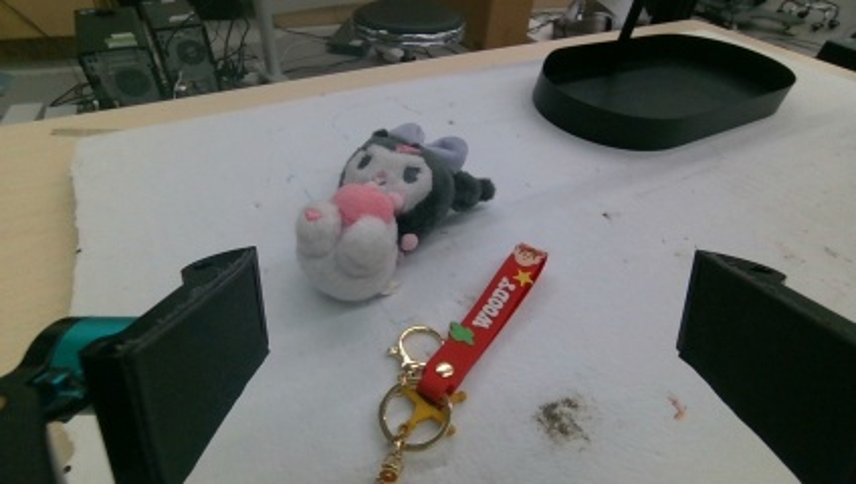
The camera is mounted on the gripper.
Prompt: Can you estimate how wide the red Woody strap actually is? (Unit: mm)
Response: The red Woody strap: about 16 millimeters.

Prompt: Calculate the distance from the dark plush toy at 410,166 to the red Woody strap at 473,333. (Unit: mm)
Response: About 92 millimeters apart.

